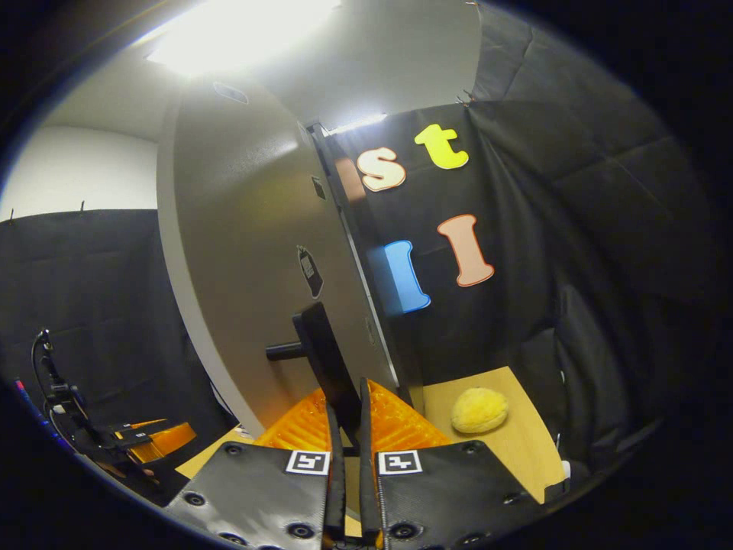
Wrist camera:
is pixel x=425, y=102 behind pixel x=146, y=341 depth-wise
(Y/N)
Y
Estimate depth: pixel x=340, y=95. [centimeters]
93.6cm
What is the distance between the camera and pixel x=443, y=258 in centimeters?
93.8cm
the depth at pixel x=507, y=207 in centimeters?
86.6cm
Please tell me the depth of pixel x=510, y=266 as seen from the camera. [centimeters]
91.0cm
